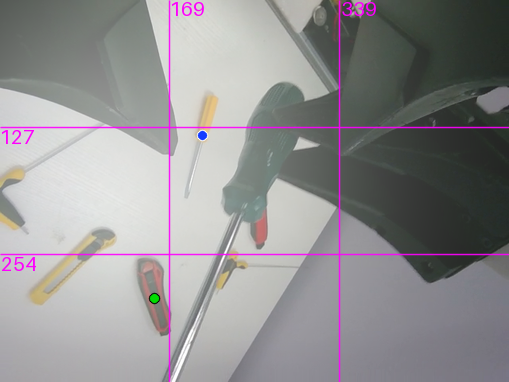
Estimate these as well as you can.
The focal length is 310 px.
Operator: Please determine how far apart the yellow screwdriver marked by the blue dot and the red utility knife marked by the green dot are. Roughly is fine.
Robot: About 27 cm apart.
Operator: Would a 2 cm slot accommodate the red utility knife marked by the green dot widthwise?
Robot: no
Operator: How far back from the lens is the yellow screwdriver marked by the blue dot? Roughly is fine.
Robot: About 46 cm.
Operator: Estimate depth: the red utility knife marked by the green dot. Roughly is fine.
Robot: The depth is 49 cm.
